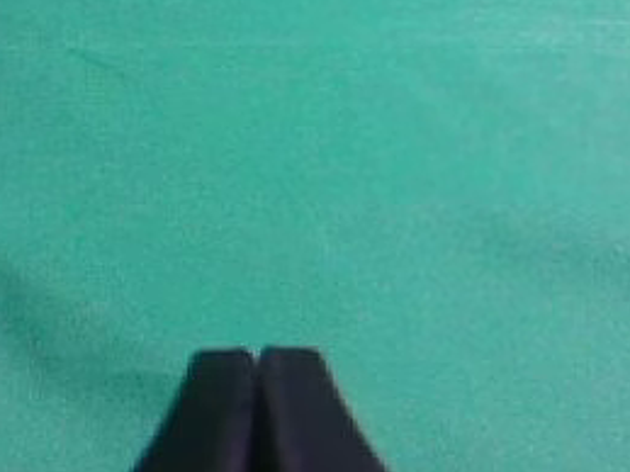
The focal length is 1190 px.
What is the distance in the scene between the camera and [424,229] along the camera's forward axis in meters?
0.307

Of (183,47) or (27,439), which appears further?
(183,47)

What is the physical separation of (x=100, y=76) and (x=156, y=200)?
53 mm

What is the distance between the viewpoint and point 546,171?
0.323 metres

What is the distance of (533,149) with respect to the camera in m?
0.328

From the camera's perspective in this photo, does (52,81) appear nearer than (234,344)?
No

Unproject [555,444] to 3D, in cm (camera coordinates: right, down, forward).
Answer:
(5.1, 4.4, 26.7)

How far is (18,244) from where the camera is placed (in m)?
0.294

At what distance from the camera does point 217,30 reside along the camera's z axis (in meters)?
0.356

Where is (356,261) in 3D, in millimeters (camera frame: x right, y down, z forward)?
(10, 6, 298)

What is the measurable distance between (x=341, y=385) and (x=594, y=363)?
0.062m

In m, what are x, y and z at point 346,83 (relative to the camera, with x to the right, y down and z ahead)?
(0.009, -0.044, 0.342)

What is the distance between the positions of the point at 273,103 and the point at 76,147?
0.057m

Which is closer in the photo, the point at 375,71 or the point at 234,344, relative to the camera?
the point at 234,344

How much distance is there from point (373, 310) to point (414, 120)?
0.068 m

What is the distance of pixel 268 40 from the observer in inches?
13.94

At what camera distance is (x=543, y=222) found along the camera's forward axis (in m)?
0.310

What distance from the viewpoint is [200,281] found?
29.0cm

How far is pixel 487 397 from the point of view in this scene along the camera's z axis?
27.4 centimetres

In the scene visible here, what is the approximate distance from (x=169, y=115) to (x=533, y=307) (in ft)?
0.366
